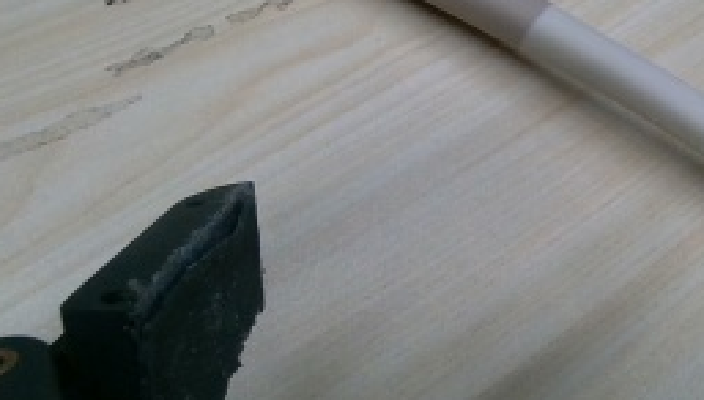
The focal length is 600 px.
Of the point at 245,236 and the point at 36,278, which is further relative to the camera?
the point at 36,278

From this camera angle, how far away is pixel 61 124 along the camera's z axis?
15.6 centimetres

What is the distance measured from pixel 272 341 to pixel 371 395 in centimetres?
2.3

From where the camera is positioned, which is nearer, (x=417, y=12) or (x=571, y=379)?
(x=571, y=379)

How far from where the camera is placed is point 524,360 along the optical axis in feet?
0.403

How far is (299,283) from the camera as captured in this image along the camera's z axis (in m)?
0.134

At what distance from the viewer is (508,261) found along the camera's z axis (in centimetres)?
13.4

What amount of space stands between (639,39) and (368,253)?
0.105 m

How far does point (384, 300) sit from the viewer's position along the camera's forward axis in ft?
0.429

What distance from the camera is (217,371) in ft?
0.279

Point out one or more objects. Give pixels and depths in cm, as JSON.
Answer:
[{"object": "table", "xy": [67, 15], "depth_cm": 17.3}]

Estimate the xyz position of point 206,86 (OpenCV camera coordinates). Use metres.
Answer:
(-0.037, -0.030, 0.160)

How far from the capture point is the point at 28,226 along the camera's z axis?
14.3cm

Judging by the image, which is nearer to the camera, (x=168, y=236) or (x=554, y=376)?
(x=168, y=236)

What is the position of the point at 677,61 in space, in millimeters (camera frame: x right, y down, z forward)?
(95, -40, 160)

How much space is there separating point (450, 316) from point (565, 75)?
73 millimetres

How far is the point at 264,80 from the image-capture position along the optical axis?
0.161 metres
